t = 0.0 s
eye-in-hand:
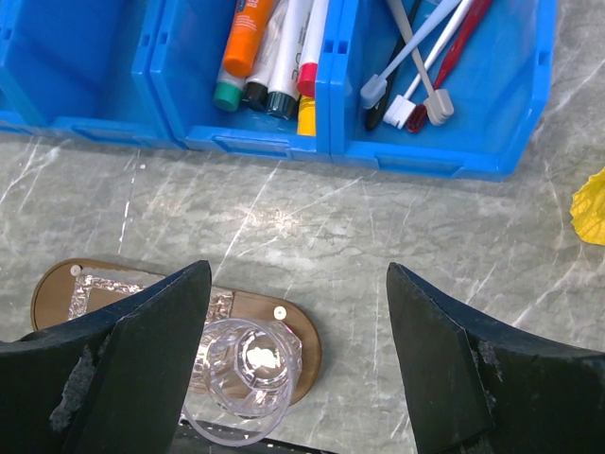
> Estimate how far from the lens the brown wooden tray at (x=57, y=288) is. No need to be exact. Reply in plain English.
Estimated at 15 in.
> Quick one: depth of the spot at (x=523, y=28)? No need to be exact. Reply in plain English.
Estimated at 12 in.
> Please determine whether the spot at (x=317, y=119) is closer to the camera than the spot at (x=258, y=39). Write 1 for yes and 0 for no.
1
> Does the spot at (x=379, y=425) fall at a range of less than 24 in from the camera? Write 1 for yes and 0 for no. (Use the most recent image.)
1
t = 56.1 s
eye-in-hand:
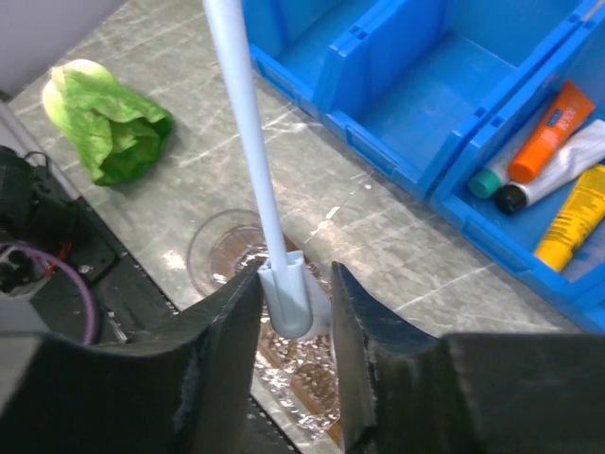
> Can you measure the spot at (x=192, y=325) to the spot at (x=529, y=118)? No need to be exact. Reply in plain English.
It comes to 17 in.
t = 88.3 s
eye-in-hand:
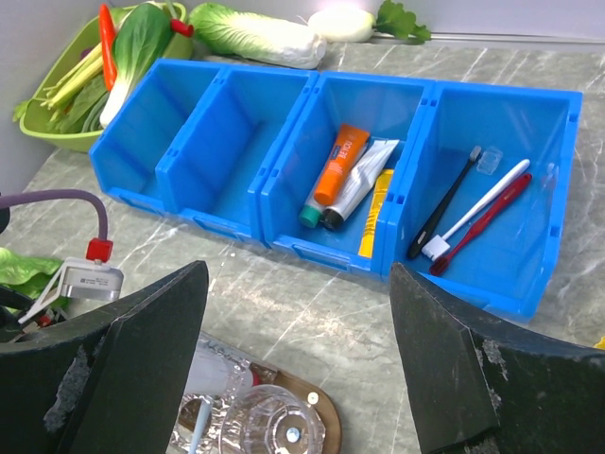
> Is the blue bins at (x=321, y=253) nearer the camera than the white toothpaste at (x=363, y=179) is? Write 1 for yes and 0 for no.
1
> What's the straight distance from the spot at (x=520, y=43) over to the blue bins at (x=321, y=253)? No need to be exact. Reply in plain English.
Roughly 19 in in a straight line.
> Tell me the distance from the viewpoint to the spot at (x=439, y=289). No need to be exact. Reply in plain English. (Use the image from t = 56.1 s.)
15 in.
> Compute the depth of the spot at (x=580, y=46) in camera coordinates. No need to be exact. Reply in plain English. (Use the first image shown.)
Roughly 14 in from the viewpoint.
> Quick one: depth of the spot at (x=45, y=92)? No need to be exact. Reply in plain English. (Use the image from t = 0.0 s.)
It's 15 in away.
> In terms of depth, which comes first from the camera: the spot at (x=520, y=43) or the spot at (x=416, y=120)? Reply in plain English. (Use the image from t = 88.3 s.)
That's the spot at (x=416, y=120).
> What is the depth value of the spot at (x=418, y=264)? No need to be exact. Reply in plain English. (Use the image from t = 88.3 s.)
The camera is 18 in from the spot at (x=418, y=264).
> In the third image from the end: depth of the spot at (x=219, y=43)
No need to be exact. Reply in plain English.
It's 15 in away.
